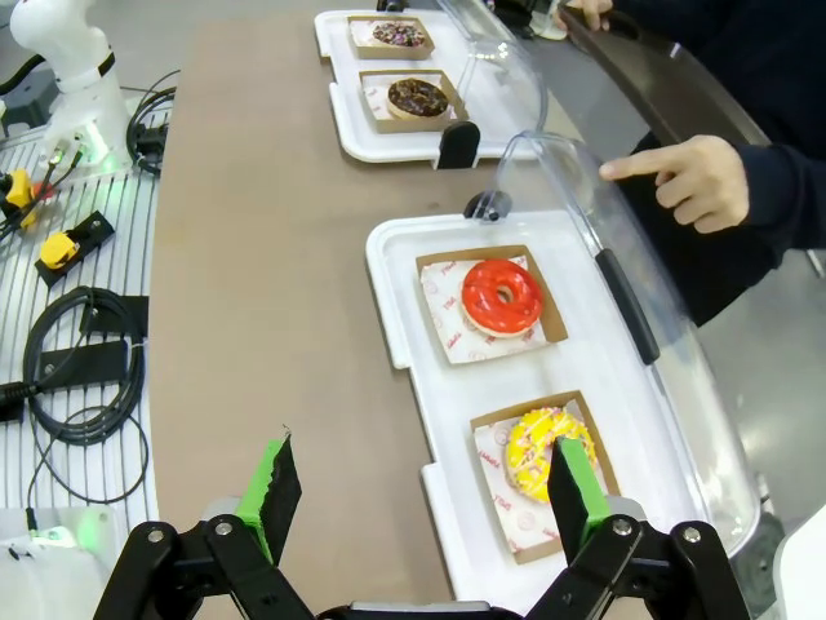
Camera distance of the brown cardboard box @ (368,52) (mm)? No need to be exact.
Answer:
712 millimeters
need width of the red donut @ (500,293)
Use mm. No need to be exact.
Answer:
89 millimeters
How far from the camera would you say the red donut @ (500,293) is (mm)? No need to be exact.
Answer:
509 millimeters
